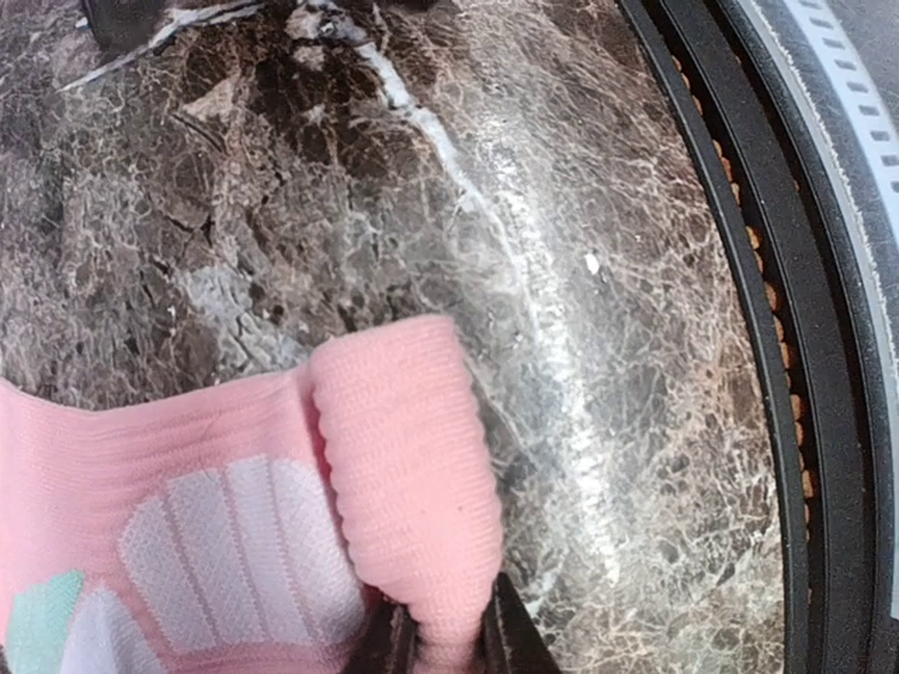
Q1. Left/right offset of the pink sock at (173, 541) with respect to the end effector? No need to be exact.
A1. left 2 inches

